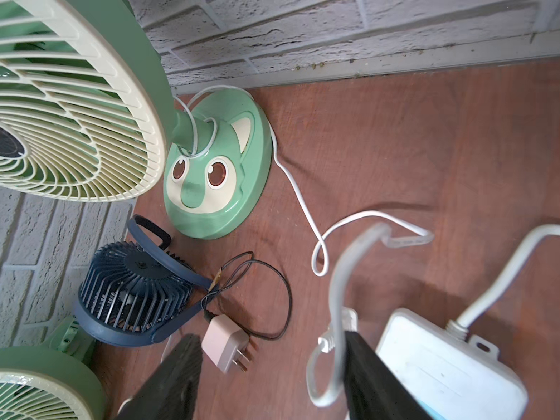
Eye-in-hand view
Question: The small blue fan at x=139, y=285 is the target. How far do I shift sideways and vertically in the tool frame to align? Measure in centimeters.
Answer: left: 16.0 cm; down: 11.0 cm

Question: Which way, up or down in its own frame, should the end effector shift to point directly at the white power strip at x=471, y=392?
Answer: down

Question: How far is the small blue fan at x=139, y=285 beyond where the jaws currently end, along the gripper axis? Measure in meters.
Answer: 0.153 m

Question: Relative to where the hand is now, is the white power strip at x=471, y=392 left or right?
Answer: right

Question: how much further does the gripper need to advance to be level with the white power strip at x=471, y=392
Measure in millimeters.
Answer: 30 mm

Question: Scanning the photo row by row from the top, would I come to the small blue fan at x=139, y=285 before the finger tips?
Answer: yes

